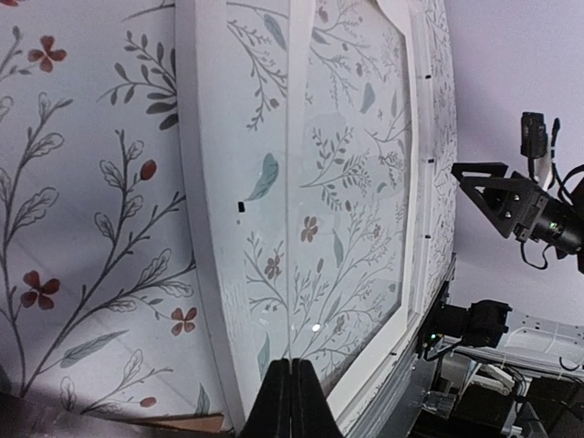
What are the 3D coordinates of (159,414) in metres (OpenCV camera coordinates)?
(-0.059, 0.091, 0.113)

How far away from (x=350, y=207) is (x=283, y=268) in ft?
0.264

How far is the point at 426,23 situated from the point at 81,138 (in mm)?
469

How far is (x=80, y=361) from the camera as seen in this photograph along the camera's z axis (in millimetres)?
86

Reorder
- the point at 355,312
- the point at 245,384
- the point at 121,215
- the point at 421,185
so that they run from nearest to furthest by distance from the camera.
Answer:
the point at 121,215 → the point at 245,384 → the point at 355,312 → the point at 421,185

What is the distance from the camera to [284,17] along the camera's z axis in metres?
0.147

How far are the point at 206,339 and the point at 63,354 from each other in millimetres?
66

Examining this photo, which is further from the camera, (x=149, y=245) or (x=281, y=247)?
(x=281, y=247)

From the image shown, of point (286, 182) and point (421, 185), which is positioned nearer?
point (286, 182)

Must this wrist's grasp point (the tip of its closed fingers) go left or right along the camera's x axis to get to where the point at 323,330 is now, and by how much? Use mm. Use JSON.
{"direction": "right", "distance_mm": 25}

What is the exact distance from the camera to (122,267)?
0.327 ft

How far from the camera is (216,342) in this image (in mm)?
136

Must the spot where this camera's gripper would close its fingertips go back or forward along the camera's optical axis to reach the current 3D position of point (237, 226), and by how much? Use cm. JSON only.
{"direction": "forward", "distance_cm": 4.8}

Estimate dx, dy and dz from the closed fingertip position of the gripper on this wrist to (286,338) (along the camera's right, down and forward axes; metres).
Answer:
(-0.002, 0.025, 0.088)

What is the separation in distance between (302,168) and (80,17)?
0.133 metres

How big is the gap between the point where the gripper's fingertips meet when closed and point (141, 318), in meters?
0.060

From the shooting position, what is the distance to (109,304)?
0.096m

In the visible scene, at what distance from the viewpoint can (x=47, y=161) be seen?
0.075m

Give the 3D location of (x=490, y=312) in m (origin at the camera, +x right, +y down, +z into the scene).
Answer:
(0.376, 0.182, 0.478)

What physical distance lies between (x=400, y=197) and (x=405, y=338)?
7.35 inches

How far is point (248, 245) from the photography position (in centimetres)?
14.9

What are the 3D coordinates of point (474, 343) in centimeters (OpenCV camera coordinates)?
(34.4, 23.8, 47.2)

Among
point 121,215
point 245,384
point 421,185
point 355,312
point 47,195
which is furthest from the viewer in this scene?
point 421,185

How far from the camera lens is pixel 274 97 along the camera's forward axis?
150mm

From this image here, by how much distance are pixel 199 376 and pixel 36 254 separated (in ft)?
0.305

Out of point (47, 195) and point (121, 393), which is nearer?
point (47, 195)

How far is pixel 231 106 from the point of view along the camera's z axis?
12.9 cm
